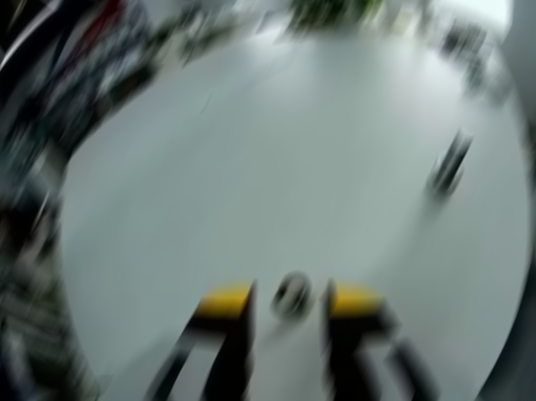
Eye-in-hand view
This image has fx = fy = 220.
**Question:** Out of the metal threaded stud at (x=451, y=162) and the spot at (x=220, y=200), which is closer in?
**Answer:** the metal threaded stud at (x=451, y=162)

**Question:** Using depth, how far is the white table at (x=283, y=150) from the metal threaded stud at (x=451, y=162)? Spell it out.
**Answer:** twenty centimetres

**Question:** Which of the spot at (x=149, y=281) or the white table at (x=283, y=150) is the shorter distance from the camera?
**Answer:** the spot at (x=149, y=281)

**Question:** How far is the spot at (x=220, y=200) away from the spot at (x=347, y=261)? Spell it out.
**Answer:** sixteen centimetres

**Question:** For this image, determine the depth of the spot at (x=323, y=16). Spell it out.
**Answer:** fifty-four centimetres

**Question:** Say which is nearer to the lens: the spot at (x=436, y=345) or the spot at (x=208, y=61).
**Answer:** the spot at (x=436, y=345)

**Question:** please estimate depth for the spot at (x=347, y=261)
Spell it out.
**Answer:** seventeen centimetres

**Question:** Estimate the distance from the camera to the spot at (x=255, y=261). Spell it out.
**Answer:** twenty centimetres

